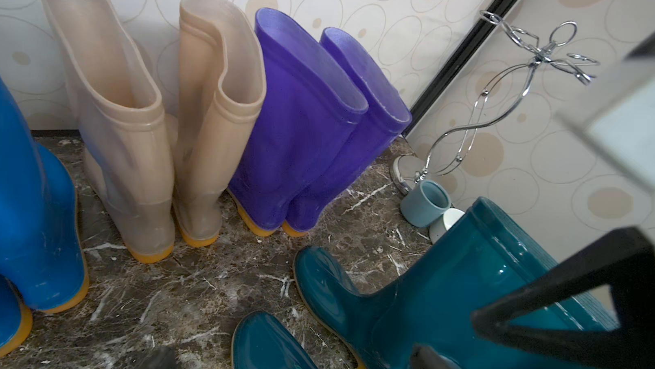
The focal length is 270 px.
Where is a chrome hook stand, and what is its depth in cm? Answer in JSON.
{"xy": [535, 63], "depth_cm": 47.2}
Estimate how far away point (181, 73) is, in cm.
29.0
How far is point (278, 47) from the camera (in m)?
0.272
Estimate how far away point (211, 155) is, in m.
0.250
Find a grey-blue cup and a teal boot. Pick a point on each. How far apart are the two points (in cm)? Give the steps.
Grey-blue cup: pixel (426, 201), depth ≈ 55.8 cm
Teal boot: pixel (486, 259), depth ≈ 24.8 cm
Difference across the image ≈ 11.3 cm
Depth difference = 55.8 - 24.8 = 31.0 cm
Total distance = √(difference across the image² + depth difference²) = √(11.3² + 31.0²) = 33.0 cm
